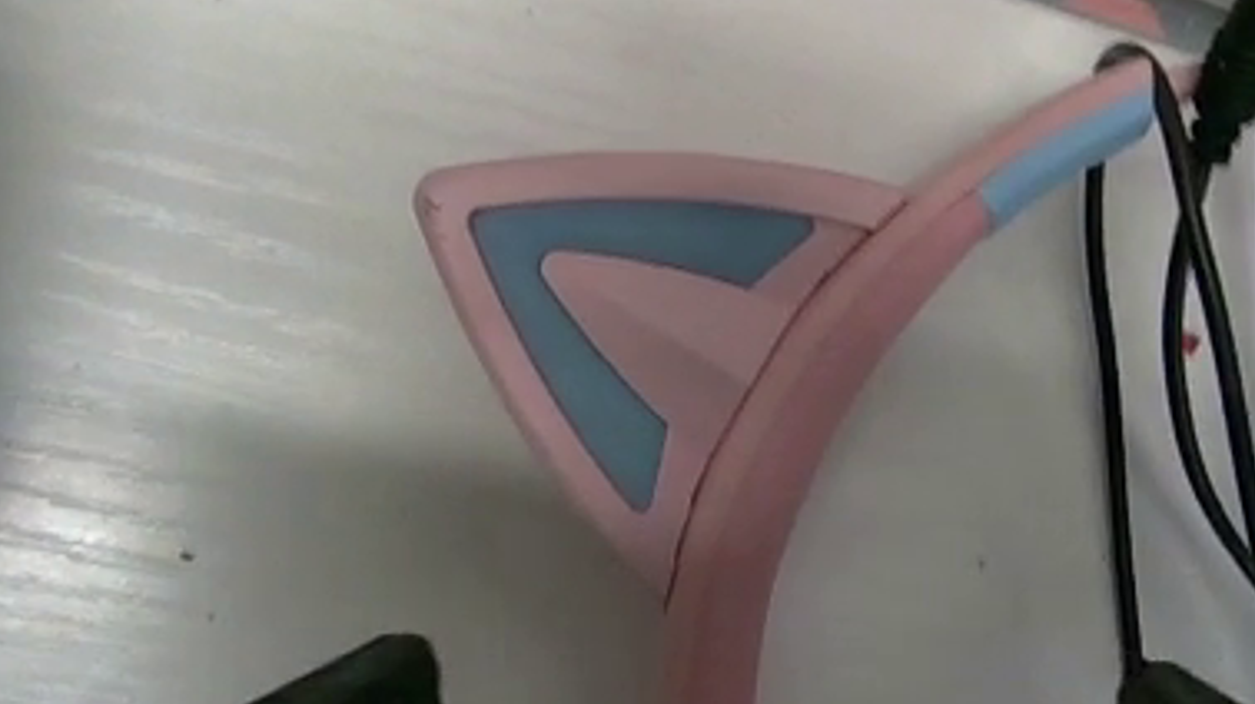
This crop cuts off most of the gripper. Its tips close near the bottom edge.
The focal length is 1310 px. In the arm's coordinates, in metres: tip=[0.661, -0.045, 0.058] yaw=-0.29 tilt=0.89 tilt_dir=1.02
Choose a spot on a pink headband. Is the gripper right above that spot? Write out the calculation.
Pink headband: pixel (678, 320)
Spot straight below the gripper: (734, 658)
Error right in the image ≈ -0.007 m
Error up in the image ≈ 0.043 m
Image right, in the arm's axes = (cos(yaw), sin(yaw)) = (cos(-0.29), sin(-0.29)) = (0.958, -0.286)
Image up, in the arm's axes = (-sin(yaw), cos(yaw)) = (0.286, 0.958)
Move = error right * image right + error up * image up = -0.007 * (0.958, -0.286) + 0.043 * (0.286, 0.958) = (0.006, 0.043) m
Goal = tip + move = (0.661, -0.045) + (0.006, 0.043) = (0.667, -0.002) m
Length of the move = sqrt(0.006^2 + 0.043^2) = 0.043 m
Lined up (within 0.02 m)? 0.043 >= 0.02, so no
